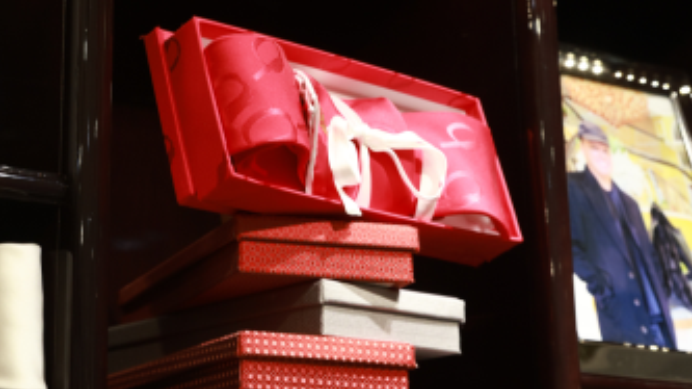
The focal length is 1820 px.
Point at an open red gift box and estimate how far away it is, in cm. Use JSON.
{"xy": [233, 190], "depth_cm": 142.9}
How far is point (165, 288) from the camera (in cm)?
158.2
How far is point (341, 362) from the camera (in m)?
1.435
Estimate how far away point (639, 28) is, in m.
2.016
